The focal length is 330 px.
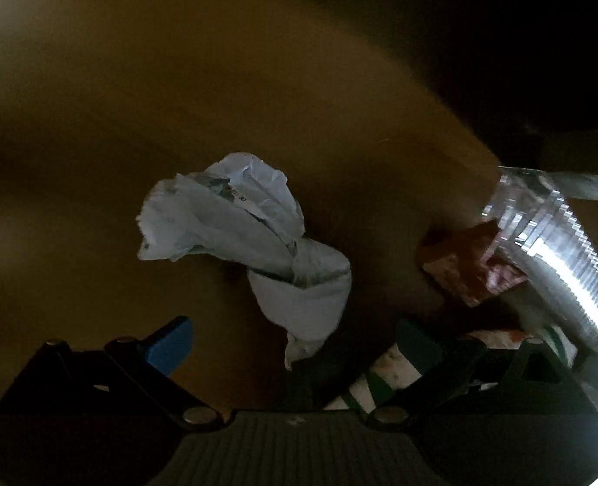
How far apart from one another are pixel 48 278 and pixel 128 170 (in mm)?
102

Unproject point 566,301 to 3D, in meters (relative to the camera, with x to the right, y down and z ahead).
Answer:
(0.179, 0.039, 0.160)

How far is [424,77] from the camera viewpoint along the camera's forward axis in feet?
0.552

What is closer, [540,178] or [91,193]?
[540,178]

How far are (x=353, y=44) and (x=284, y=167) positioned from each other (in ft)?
0.282

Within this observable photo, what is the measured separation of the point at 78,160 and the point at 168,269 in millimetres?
93

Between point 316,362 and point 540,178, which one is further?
point 316,362

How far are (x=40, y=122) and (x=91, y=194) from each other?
75 millimetres

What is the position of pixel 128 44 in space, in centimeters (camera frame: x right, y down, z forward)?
(-10.7, -12.4, 15.6)

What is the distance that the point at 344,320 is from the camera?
18.5cm

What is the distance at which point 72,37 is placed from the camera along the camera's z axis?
0.498 ft

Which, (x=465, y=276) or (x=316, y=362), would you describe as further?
(x=316, y=362)

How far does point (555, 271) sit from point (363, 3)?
207mm

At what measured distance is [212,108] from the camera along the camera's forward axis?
164mm

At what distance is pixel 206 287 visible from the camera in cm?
18.1

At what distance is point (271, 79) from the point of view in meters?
0.163

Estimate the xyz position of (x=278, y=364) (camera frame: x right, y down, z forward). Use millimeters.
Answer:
(-13, 75, 191)

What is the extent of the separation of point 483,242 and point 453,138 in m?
0.065

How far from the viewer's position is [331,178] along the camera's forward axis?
0.172 m

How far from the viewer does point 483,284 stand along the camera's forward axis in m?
0.158

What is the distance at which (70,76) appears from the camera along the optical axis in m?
0.156
